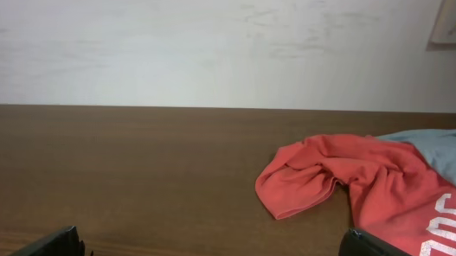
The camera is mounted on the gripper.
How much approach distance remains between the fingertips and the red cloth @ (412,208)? Roughly 17.9 centimetres.
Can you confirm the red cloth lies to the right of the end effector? Yes.
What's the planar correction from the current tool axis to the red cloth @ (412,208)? Right by 22.4 centimetres, then down by 12.9 centimetres.
